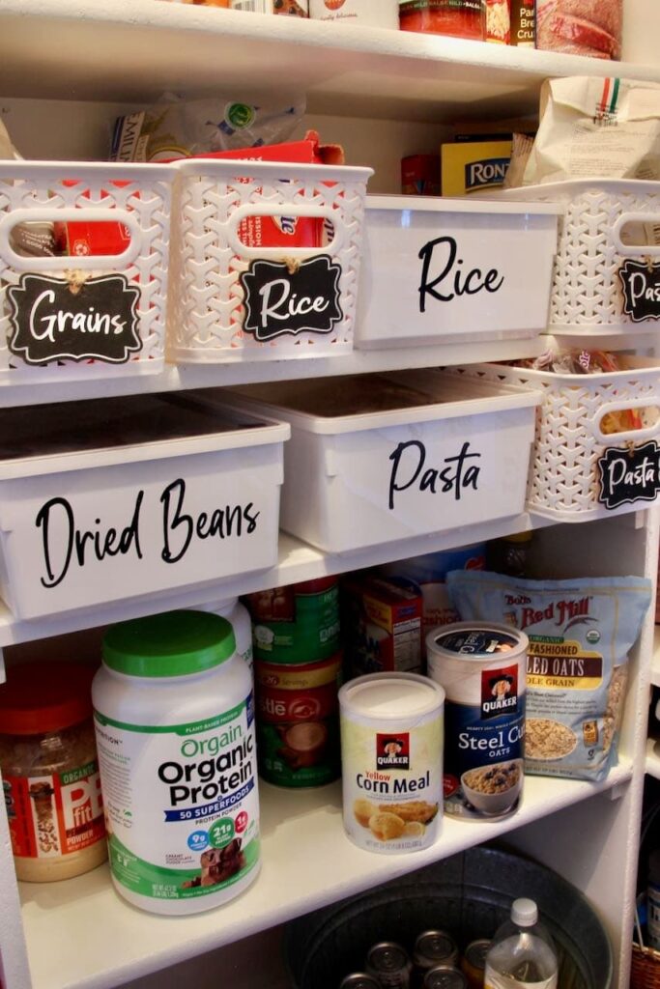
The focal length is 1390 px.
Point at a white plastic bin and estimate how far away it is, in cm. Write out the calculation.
Pixel: (396, 454)
Opposite edges: (286, 457), (530, 451)
Span in pixels = sqrt((530 - 286)**2 + (457 - 451)**2) = 244 px
Physical span ~ 23.1 cm
Distance from the camera = focal length * physical span / span in pixels = 1390 * 23.1 / 244 = 131.6 cm
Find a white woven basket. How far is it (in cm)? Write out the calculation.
Pixel: (233, 258)
Opposite edges: (177, 359), (324, 165)
Span in pixels = sqrt((324 - 177)**2 + (359 - 165)**2) = 243 px
Physical span ~ 20.1 cm
Distance from the camera = focal length * physical span / span in pixels = 1390 * 20.1 / 243 = 115.0 cm
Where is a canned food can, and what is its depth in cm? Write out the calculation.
Pixel: (482, 716)
Opposite edges: (476, 621), (486, 817)
Span in pixels = sqrt((486 - 476)**2 + (817 - 621)**2) = 196 px
Physical span ~ 20.2 cm
Distance from the camera = focal length * physical span / span in pixels = 1390 * 20.2 / 196 = 143.3 cm
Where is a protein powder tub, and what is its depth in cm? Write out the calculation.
Pixel: (178, 763)
Opposite edges: (166, 614), (187, 911)
Span in pixels = sqrt((187 - 166)**2 + (911 - 614)**2) = 298 px
Physical span ~ 27.6 cm
Distance from the camera = focal length * physical span / span in pixels = 1390 * 27.6 / 298 = 128.7 cm
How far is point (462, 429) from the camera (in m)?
1.325
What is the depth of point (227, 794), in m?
1.302
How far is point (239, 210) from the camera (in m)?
1.128
